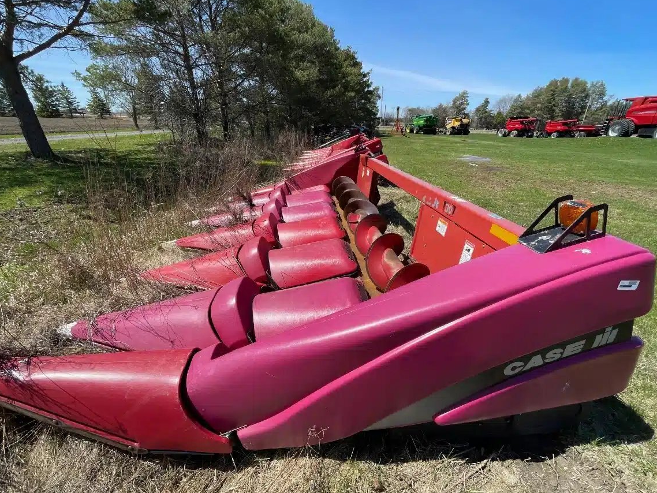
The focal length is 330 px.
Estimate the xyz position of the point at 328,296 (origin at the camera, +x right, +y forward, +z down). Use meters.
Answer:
(0.00, 1.65, 0.25)

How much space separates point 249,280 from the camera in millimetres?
1827

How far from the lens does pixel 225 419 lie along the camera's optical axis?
1.34 m

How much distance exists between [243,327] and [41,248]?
102 inches

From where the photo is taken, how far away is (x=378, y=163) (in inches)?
161

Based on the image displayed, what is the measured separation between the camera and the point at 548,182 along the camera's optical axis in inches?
358

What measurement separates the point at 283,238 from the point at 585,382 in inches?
81.4

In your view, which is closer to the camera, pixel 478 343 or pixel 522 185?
pixel 478 343

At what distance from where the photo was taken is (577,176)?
33.0 ft

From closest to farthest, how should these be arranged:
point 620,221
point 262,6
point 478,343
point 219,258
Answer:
point 478,343 < point 219,258 < point 620,221 < point 262,6

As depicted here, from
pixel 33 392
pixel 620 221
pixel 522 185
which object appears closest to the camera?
pixel 33 392

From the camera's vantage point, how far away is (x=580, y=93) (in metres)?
67.0

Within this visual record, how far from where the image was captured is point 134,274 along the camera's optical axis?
249 cm

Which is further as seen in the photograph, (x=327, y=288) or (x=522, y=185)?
(x=522, y=185)

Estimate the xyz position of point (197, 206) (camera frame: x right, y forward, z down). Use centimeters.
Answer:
(-172, 440, -52)

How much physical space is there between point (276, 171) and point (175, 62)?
648cm

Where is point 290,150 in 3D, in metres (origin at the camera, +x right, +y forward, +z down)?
(-1.02, 9.05, -2.57)

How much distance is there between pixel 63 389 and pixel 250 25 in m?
15.8

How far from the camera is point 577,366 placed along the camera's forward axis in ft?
4.09

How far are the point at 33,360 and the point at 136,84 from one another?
1127cm

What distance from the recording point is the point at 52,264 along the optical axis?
2.69 m

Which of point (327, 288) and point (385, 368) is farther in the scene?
point (327, 288)

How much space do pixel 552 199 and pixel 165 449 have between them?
7.79 meters
